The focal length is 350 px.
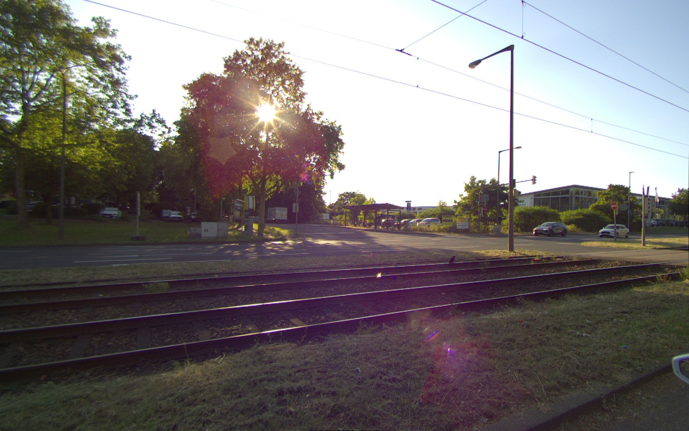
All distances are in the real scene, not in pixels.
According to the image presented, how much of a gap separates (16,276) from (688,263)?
1991cm

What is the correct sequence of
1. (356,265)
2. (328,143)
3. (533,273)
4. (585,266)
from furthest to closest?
(328,143)
(585,266)
(356,265)
(533,273)

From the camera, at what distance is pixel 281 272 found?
9.64 metres

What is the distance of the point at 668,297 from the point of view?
630cm

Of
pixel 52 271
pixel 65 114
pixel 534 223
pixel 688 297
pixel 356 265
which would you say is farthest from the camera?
pixel 534 223

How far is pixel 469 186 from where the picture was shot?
47.2 m

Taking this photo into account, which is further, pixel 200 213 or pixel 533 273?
pixel 200 213

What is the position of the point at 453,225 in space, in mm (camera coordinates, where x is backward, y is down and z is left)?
(-44276, 813, -13380)

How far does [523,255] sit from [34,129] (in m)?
30.8

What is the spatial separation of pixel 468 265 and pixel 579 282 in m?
2.99

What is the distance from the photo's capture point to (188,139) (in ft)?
119

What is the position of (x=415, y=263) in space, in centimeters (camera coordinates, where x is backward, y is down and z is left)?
(-1208, 147, -232)

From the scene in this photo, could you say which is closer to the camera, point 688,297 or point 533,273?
point 688,297

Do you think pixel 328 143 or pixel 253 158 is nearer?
pixel 328 143

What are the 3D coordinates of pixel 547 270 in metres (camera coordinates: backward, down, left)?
(-10.17, 1.46, -5.75)

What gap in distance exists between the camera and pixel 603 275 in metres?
10.3

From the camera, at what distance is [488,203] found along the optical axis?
145 ft

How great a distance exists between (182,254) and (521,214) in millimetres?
47437

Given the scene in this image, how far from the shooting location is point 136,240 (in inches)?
911

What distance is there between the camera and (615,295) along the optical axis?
6629 mm

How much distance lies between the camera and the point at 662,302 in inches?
232

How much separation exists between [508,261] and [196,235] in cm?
2168

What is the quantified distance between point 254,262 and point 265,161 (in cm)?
2894
